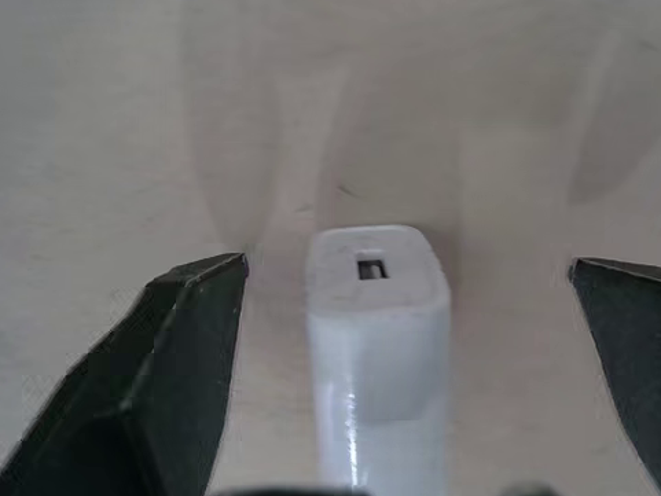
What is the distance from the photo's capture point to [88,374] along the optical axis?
0.07 metres

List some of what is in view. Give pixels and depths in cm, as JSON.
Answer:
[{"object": "white charger", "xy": [377, 304], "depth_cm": 8.6}]

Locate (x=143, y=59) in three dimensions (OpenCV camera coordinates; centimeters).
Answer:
(-3.4, -3.5, 10.0)

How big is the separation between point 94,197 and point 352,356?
0.06 m

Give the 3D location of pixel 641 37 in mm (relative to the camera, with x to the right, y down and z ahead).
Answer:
(59, -40, 97)

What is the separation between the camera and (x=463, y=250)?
0.364 feet

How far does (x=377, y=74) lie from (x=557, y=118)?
0.04 meters

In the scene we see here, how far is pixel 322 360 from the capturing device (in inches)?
3.45

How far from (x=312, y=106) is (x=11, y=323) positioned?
0.08 m

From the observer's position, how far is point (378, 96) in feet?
0.33

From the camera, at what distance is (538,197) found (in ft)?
0.35

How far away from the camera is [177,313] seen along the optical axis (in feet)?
0.24

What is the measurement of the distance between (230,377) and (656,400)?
6.6 cm

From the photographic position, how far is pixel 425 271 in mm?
92

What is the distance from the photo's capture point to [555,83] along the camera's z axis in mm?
99
